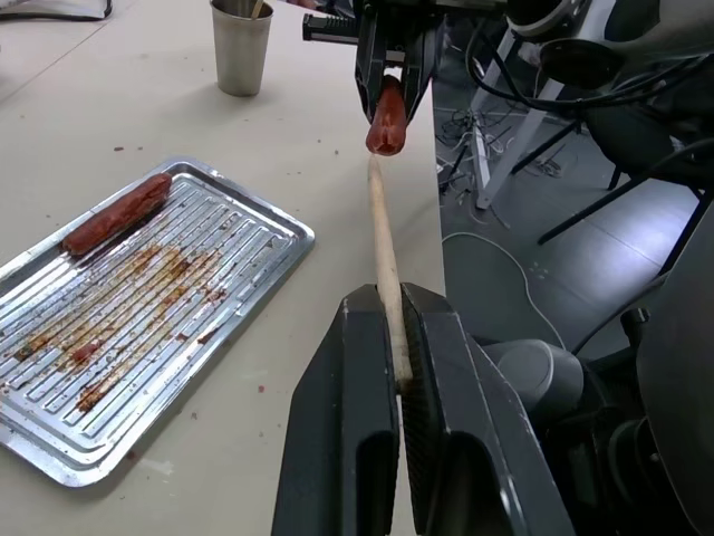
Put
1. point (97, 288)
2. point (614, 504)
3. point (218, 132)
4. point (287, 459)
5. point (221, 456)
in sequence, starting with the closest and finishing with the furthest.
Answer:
point (287, 459)
point (221, 456)
point (97, 288)
point (614, 504)
point (218, 132)

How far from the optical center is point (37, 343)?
0.246 metres

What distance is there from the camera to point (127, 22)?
52.5 cm

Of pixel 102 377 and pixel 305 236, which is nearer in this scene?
pixel 102 377

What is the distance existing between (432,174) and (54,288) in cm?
34.2

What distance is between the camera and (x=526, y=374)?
441 millimetres

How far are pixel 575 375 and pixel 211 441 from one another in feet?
1.180

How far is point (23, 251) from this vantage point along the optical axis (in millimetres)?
291

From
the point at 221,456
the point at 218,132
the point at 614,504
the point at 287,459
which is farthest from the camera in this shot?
the point at 218,132

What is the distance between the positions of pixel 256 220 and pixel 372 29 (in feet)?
0.553

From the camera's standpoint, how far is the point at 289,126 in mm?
454

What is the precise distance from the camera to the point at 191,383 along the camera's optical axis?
0.249 metres

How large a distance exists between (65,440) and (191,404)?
2.39 inches

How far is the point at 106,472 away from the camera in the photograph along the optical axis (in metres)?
0.209

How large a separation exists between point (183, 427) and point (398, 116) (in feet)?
0.649

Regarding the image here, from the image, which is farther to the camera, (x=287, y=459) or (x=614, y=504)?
(x=614, y=504)

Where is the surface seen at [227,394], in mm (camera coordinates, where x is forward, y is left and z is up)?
(256, 74, -71)

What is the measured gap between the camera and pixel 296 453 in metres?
0.061

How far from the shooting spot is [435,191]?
1.434ft

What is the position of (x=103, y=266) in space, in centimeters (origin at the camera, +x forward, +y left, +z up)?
(28.8, 16.5, 0.4)

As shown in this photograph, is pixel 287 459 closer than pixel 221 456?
Yes

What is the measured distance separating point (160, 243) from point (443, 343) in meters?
0.286

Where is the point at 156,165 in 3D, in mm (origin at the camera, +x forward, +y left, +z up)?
(373, 168, 91)
